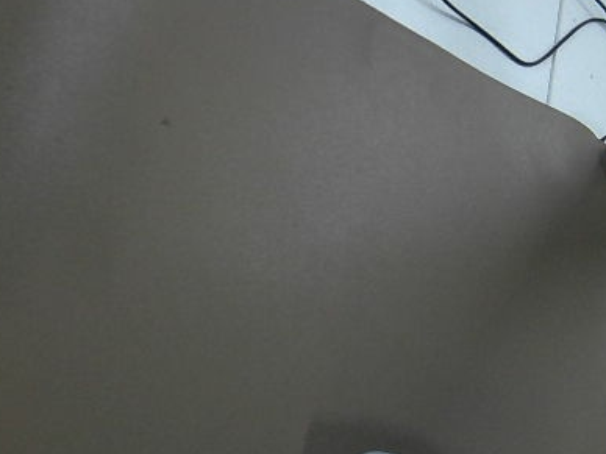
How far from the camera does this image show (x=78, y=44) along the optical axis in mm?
311

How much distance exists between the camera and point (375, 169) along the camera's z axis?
0.37m

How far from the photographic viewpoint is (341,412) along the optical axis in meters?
0.33

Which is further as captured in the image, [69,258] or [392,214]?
[392,214]

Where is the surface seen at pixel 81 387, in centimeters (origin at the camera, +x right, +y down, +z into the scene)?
(-8.4, 6.1, 28.1)

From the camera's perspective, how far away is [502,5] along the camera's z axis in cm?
61.8

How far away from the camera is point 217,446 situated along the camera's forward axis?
30.2 cm

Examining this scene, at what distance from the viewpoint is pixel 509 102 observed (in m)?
0.44

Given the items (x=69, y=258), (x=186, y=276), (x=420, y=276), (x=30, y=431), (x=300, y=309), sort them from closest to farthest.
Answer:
(x=30, y=431) → (x=69, y=258) → (x=186, y=276) → (x=300, y=309) → (x=420, y=276)

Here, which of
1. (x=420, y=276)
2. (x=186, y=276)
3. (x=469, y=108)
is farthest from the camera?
(x=469, y=108)

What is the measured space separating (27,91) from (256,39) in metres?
0.12

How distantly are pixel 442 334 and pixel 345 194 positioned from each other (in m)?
0.09

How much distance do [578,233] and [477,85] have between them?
0.11 meters

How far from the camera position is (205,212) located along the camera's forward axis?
0.32m

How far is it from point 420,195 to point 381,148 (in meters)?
0.03

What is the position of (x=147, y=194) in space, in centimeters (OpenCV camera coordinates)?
(-6.7, -1.4, 31.1)

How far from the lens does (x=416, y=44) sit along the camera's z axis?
41.0cm

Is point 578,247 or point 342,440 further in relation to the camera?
point 578,247

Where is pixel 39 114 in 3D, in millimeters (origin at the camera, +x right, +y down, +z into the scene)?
(-108, -46, 296)

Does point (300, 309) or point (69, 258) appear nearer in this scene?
point (69, 258)

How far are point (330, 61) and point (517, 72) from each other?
11.14 inches

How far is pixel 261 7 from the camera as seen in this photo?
363 mm
